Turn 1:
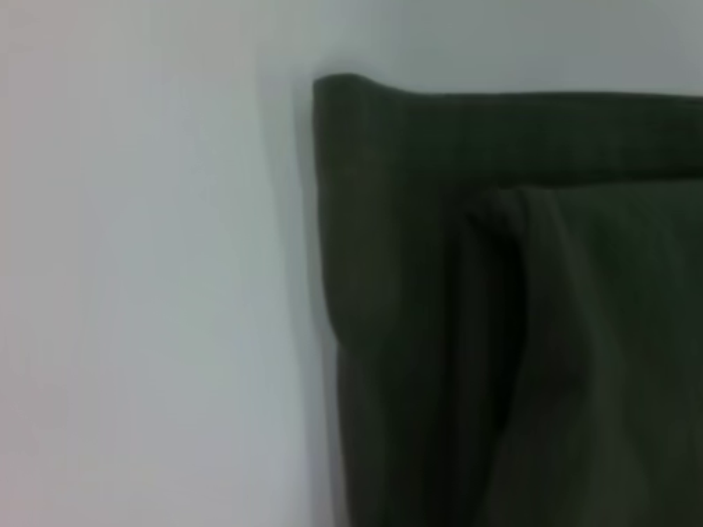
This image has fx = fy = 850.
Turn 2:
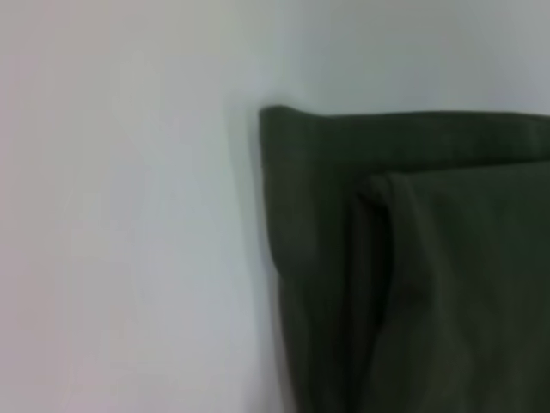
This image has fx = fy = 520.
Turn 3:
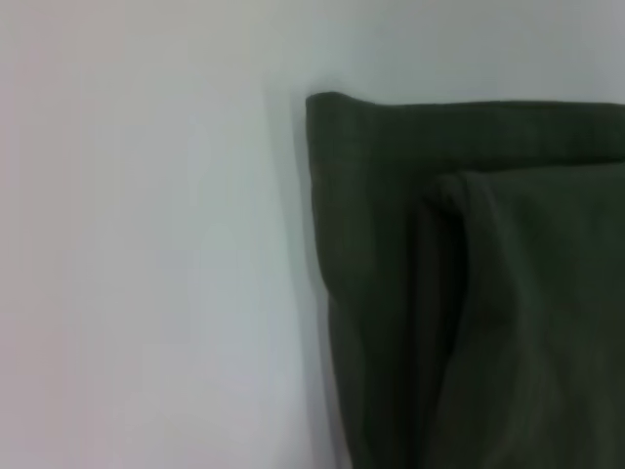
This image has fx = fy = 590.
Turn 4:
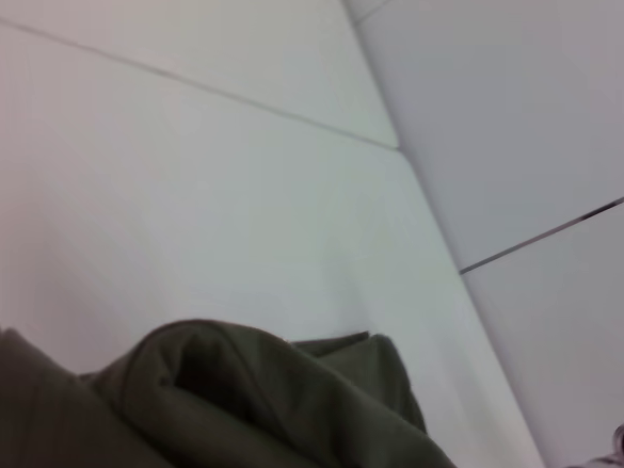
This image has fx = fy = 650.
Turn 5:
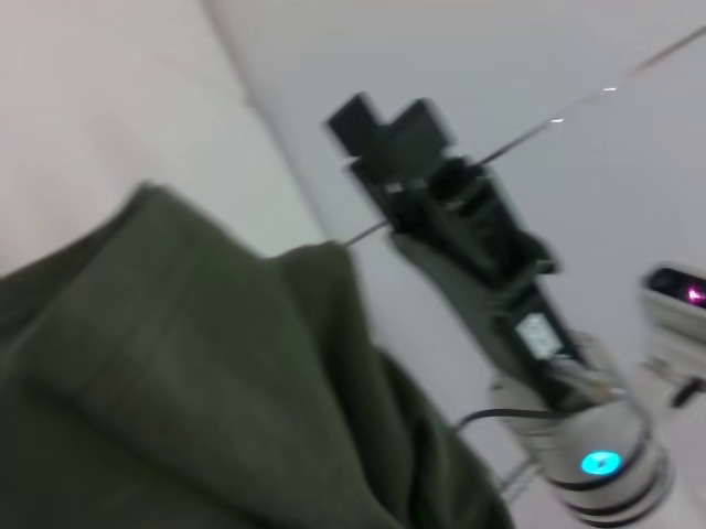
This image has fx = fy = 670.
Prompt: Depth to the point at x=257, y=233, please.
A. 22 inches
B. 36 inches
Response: A

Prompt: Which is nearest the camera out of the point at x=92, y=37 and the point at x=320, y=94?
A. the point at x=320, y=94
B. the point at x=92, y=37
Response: B

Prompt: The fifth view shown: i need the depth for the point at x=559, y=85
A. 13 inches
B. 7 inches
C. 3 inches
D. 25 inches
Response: D

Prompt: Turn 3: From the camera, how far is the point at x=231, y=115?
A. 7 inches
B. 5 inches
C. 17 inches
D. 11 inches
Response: A

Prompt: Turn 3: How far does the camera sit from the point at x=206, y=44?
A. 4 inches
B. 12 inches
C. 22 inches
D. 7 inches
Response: D

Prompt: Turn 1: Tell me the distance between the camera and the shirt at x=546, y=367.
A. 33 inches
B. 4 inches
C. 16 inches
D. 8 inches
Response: D

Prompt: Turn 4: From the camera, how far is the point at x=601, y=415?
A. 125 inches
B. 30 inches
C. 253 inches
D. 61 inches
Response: B

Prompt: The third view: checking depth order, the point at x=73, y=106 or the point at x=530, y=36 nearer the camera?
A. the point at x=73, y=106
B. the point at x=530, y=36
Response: A

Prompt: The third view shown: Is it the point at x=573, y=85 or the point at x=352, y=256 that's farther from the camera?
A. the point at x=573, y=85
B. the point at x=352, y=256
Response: A

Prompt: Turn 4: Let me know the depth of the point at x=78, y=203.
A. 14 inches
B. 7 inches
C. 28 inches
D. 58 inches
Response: A

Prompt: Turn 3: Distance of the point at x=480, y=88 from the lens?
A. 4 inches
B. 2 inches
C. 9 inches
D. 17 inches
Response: C

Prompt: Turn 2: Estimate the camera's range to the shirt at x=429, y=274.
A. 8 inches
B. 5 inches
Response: A

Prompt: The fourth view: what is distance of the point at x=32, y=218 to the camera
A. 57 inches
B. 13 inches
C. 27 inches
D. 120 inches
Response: B

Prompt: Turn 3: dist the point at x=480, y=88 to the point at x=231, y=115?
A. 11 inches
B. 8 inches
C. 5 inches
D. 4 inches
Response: D

